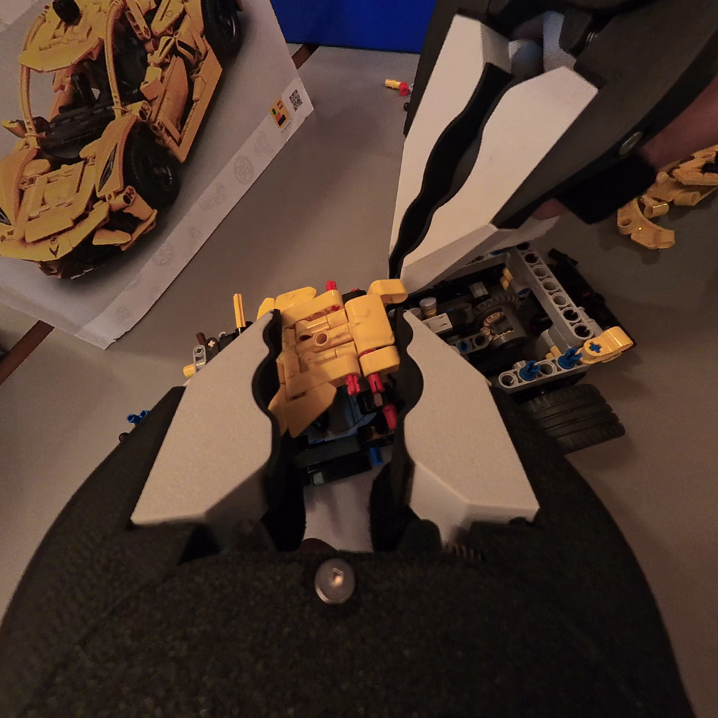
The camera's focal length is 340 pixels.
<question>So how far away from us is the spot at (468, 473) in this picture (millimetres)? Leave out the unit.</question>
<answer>72</answer>
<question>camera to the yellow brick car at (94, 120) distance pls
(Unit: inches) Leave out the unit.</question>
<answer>6.8</answer>
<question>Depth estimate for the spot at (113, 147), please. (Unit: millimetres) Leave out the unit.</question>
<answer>185</answer>
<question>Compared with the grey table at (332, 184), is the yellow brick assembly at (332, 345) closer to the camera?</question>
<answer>Yep</answer>
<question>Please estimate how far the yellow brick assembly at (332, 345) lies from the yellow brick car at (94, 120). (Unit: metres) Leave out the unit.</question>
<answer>0.189</answer>
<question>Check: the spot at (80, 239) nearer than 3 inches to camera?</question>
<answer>Nope</answer>
